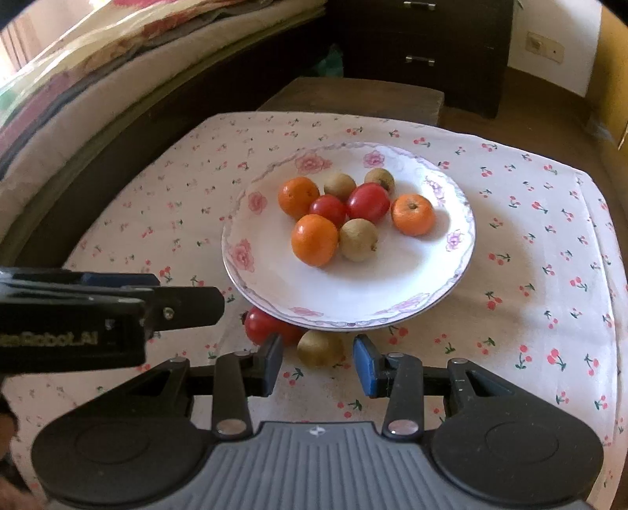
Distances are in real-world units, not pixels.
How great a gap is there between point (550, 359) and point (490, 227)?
4.78 inches

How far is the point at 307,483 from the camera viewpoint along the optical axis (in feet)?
0.14

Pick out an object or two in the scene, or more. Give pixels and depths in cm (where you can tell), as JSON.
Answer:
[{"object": "bed", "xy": [98, 79]}, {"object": "loose brown fruit", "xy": [320, 347], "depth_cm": 16.4}, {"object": "white flowered plate", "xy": [353, 290], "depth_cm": 19.7}, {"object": "loose tomato", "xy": [267, 328]}]

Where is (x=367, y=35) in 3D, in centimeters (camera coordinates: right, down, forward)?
(15.8, -74.8, 68.7)

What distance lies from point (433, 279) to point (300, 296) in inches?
3.51

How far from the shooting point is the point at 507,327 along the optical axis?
16.9 cm

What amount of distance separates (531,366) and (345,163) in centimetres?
22.8

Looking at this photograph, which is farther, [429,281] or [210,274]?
[210,274]

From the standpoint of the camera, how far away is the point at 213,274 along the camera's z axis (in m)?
0.23

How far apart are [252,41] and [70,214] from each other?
500 mm

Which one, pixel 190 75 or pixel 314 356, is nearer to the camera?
pixel 314 356

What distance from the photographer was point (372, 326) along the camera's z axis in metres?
0.15

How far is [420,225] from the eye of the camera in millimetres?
201

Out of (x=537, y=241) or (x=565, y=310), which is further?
(x=537, y=241)

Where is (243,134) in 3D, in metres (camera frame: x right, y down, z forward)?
(-0.100, -0.189, 0.358)

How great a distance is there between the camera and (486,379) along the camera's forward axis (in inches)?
2.84

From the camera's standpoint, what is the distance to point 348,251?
0.646 feet

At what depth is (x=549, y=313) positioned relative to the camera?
165 millimetres
